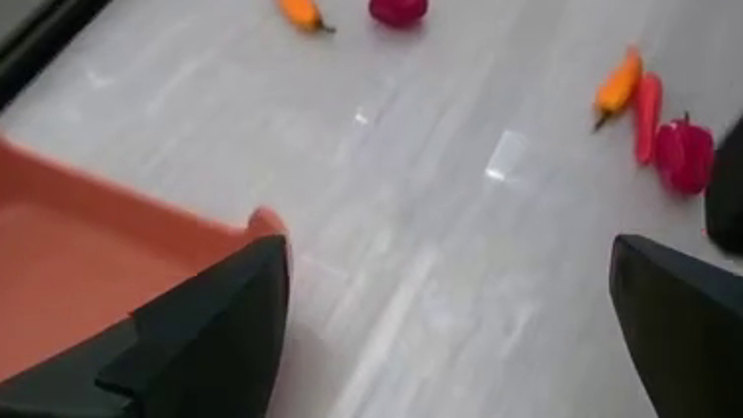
Query: How far apart sideways are the gripper tips and the small red pepper located at 397,0, and in what direction?
Result: 0.3 inches left or so.
Query: Looking at this wrist-camera photo, should the end effector go up or down to be pointed right at the small red pepper located at 397,0?
Result: Shift up, then it points at the small red pepper located at 397,0.
Query: In the direction the gripper is pointing, how far off is the small red pepper located at 397,0?
Result: 11.7 inches forward.
